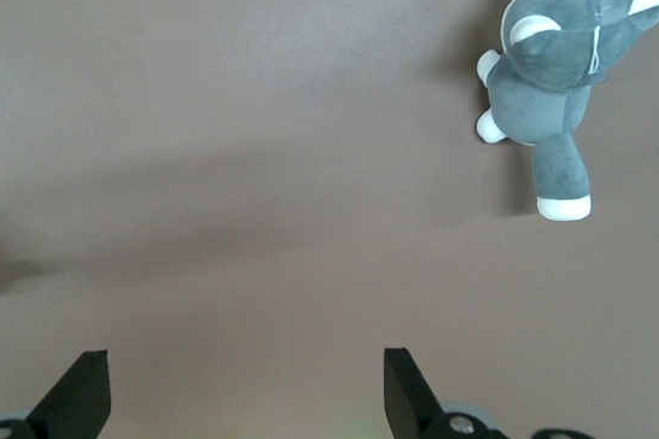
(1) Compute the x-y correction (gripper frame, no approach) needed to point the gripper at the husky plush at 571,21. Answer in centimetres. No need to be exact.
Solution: The gripper should go 27 cm right and 18 cm up.
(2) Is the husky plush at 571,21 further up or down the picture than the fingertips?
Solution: The husky plush at 571,21 is further up in the picture.
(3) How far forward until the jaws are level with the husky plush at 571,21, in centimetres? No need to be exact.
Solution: 27 cm forward.
